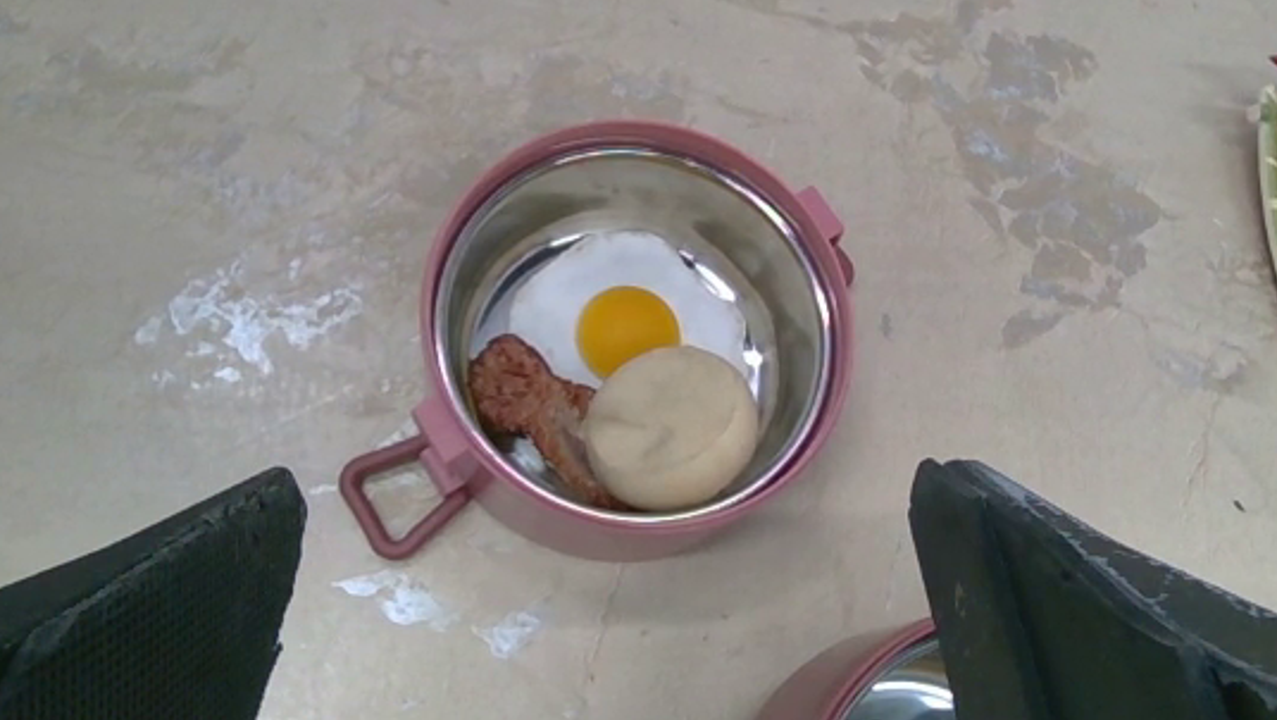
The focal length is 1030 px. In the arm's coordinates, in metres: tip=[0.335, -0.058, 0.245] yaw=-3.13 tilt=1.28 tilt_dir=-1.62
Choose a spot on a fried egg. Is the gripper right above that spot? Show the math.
Fried egg: at (611, 301)
Where the gripper would land: (533, 652)
Error right in the image ≈ 0.021 m
Error up in the image ≈ 0.128 m
Image right, in the arm's axes = (cos(yaw), sin(yaw)) = (cos(-3.13), sin(-3.13)) = (-1.000, -0.012)
Image up, in the arm's axes = (-sin(yaw), cos(yaw)) = (0.012, -1.000)
Move = error right · image right + error up · image up = 0.021 · (-1.000, -0.012) + 0.128 · (0.012, -1.000) = (-0.019, -0.128) m
New position = tip + move = (0.335, -0.058) + (-0.019, -0.128) = (0.316, -0.186) m
Distance to move = √((-0.019)² + (-0.128)²) = 0.129 m
Lined up (within 0.02 m)? 0.129 ≥ 0.02, so no
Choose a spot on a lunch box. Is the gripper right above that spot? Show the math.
Lunch box: at (611, 175)
Where the gripper would land: (533, 652)
Error right in the image ≈ 0.016 m
Error up in the image ≈ 0.163 m
Image right, in the arm's axes = (cos(yaw), sin(yaw)) = (cos(-3.13), sin(-3.13)) = (-1.000, -0.012)
Image up, in the arm's axes = (-sin(yaw), cos(yaw)) = (0.012, -1.000)
Move = error right · image right + error up · image up = 0.016 · (-1.000, -0.012) + 0.163 · (0.012, -1.000) = (-0.014, -0.163) m
New position = tip + move = (0.335, -0.058) + (-0.014, -0.163) = (0.321, -0.221) m
Distance to move = √((-0.014)² + (-0.163)²) = 0.164 m
Lined up (within 0.02 m)? 0.164 ≥ 0.02, so no
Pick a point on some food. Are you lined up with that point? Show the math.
Food: at (668, 425)
Where the gripper would land: (533, 652)
Error right in the image ≈ 0.036 m
Error up in the image ≈ 0.066 m
Image right, in the arm's axes = (cos(yaw), sin(yaw)) = (cos(-3.13), sin(-3.13)) = (-1.000, -0.012)
Image up, in the arm's axes = (-sin(yaw), cos(yaw)) = (0.012, -1.000)
Move = error right · image right + error up · image up = 0.036 · (-1.000, -0.012) + 0.066 · (0.012, -1.000) = (-0.035, -0.066) m
New position = tip + move = (0.335, -0.058) + (-0.035, -0.066) = (0.300, -0.124) m
Distance to move = √((-0.035)² + (-0.066)²) = 0.075 m
Lined up (within 0.02 m)? 0.075 ≥ 0.02, so no
